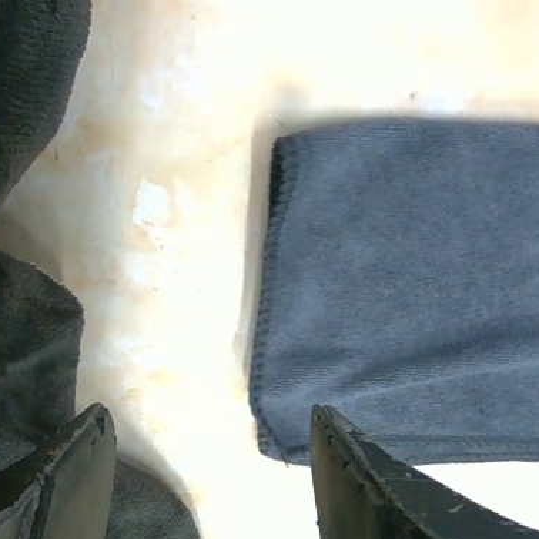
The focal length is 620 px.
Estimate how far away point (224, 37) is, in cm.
22.3
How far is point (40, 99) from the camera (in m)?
0.18
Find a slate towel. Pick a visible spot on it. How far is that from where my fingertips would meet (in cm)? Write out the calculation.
Where the fingertips would meet: pixel (211, 422), depth ≈ 14.9 cm
Slate towel: pixel (535, 285), depth ≈ 26.0 cm
Ahead = object depth - fingertip depth = 26.0 - 14.9 = 11.1 cm
Right of the fingertips ≈ 13.8 cm
Down from the fingertips ≈ -4.3 cm
Distance = sqrt(ahead^2 + right^2 + down^2) = sqrt(11.1^2 + 13.8^2 + (-4.3)^2) = 18.2 cm
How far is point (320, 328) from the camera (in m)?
0.26
